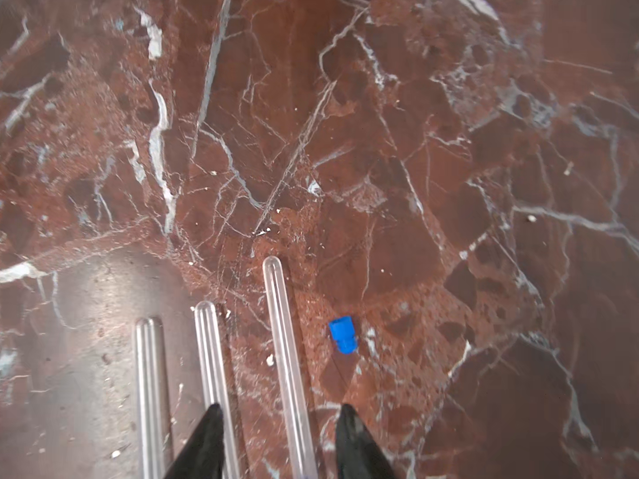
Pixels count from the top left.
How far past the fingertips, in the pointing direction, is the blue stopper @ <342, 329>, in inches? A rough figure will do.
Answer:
The remaining forward travel before the fingers are even with the blue stopper @ <342, 329> is 4 in.
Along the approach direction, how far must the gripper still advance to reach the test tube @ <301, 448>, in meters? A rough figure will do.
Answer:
Projected onto the approach axis, the distance from the fingertips to the test tube @ <301, 448> comes to 0.06 m.
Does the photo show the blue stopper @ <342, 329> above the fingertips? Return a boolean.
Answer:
True.
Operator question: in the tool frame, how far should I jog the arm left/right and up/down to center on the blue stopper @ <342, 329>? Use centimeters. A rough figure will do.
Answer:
The in-plane displacement from the gripper axis to the blue stopper @ <342, 329> amounts to 4 cm to the right and 5 cm down.
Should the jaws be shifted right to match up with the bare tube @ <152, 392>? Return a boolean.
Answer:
False
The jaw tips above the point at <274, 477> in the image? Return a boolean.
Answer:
True.
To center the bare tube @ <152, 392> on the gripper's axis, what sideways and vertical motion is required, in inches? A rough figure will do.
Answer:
To center the bare tube @ <152, 392> on the tool axis, the gripper moves 3 in to the left and 3 in down.
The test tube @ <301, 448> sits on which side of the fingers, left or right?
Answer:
With the gripper as reference, the test tube @ <301, 448> sits to the right.
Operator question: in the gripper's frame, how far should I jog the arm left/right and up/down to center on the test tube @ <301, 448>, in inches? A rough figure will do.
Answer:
Aligning the claw with the test tube @ <301, 448> in the gripper's own frame takes 1 in to the right and 4 in down.
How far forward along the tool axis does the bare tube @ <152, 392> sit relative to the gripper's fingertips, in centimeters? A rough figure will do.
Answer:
Counting only the direction the gripper points, the bare tube @ <152, 392> is ahead of the jaw tips by 8 cm.
